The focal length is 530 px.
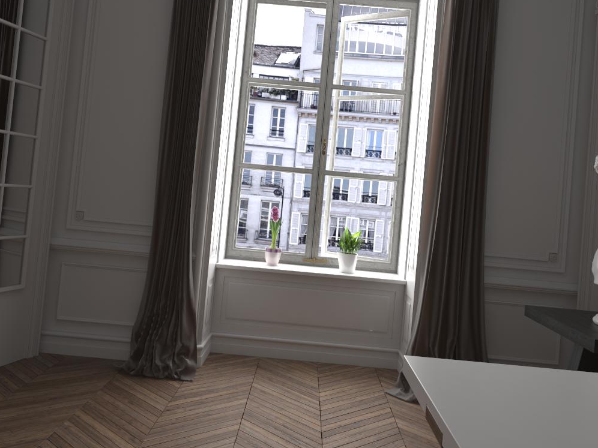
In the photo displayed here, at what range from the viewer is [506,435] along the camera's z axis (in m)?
1.28

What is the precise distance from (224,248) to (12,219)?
1604 mm

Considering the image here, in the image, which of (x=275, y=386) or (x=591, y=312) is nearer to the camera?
(x=591, y=312)

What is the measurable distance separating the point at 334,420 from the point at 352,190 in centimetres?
450

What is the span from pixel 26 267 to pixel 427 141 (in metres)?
2.89

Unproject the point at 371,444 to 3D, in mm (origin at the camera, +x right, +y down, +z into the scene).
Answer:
(383, 1152, 2888)

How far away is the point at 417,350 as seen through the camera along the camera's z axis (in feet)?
12.2

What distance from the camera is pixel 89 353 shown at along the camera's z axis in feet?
12.6

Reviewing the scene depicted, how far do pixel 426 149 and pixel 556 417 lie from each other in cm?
259

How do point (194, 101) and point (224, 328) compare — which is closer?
point (194, 101)

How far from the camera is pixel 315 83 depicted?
14.5 feet

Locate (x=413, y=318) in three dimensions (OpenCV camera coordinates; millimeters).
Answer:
(813, 666, 3836)

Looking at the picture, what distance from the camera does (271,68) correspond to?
722 centimetres

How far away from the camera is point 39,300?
12.3 ft

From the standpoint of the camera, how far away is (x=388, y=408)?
339 cm

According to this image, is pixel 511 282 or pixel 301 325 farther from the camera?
pixel 301 325

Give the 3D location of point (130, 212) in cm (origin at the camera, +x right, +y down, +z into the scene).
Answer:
(-121, -8, 383)

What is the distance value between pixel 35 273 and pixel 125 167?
94 cm

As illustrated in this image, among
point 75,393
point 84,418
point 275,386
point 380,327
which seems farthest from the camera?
point 380,327

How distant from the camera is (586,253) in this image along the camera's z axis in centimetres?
365

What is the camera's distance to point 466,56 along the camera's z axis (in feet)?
12.0

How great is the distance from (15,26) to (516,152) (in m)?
3.45

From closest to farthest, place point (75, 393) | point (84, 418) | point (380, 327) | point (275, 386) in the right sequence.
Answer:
point (84, 418), point (75, 393), point (275, 386), point (380, 327)
